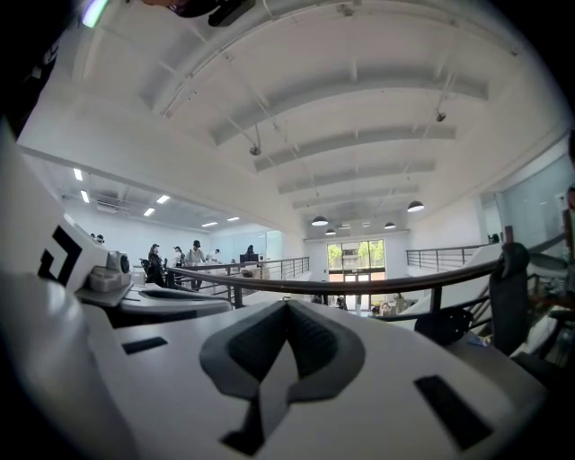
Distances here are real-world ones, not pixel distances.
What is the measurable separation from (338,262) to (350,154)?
4.941 m

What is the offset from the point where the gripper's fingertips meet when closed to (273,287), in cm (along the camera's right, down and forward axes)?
(-10.1, 32.5, 79.9)

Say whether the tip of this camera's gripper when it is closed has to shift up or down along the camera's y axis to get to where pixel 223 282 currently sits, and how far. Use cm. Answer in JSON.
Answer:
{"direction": "down", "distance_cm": 39.0}

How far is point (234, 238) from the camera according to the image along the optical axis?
19.166 ft

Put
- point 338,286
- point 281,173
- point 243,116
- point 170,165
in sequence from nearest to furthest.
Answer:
1. point 338,286
2. point 170,165
3. point 243,116
4. point 281,173

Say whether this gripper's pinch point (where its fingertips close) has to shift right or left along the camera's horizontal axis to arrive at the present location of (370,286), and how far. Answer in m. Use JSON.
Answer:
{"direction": "right", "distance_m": 0.466}

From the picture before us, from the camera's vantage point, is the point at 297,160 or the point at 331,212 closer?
the point at 297,160

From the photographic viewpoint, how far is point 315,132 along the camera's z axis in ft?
8.751

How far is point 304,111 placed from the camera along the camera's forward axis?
2.111 m

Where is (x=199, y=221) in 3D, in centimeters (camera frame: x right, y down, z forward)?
(-402.4, -49.9, 543.0)

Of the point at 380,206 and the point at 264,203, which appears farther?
the point at 380,206

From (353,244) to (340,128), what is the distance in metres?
5.132

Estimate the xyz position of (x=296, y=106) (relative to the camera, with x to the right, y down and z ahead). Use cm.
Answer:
(11.1, -204.4, 173.8)

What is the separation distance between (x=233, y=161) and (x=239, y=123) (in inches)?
39.92

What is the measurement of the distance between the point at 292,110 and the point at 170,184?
2.330 meters

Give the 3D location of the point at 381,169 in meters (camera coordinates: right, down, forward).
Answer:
(2.962, -2.037, 3.662)

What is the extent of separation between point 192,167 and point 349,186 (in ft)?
15.538

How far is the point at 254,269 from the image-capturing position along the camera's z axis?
4.131 metres

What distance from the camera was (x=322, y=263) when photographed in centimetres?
676.4

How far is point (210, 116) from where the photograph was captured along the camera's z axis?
73.91 inches

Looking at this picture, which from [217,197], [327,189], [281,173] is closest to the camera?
[217,197]

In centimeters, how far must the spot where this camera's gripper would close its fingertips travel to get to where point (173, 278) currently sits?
232.1

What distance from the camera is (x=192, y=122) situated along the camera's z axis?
184.5 cm

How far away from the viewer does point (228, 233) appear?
5893mm

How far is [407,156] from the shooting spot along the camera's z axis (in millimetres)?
2937

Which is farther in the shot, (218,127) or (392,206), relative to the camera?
(392,206)

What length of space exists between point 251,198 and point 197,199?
1.643 meters
